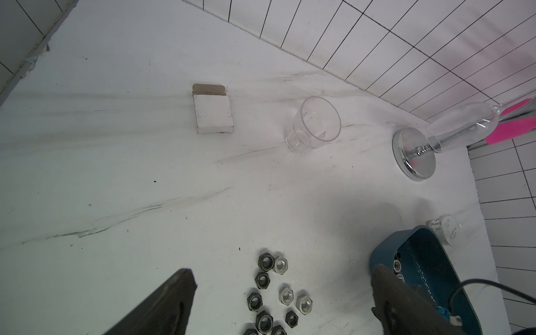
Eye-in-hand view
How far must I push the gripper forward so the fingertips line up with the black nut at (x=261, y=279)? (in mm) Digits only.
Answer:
131
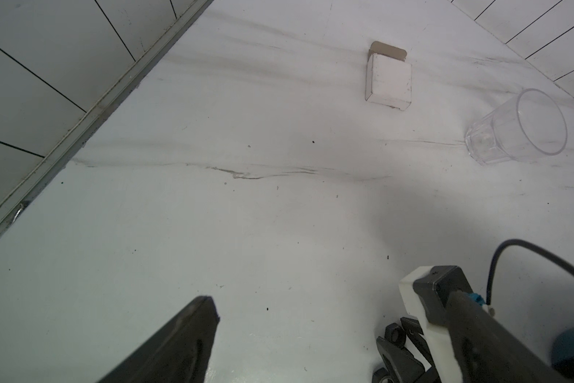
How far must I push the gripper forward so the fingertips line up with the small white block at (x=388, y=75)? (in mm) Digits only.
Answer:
293
